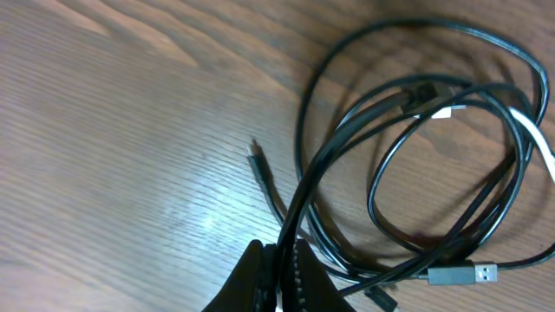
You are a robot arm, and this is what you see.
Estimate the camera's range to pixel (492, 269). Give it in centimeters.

18.4 centimeters

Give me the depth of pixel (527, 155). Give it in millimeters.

176 millimeters

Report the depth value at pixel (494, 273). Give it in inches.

7.2 inches

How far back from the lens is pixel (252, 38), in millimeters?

175 millimeters

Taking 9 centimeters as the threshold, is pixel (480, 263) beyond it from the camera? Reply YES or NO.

YES

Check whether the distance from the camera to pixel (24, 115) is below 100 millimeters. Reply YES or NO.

NO

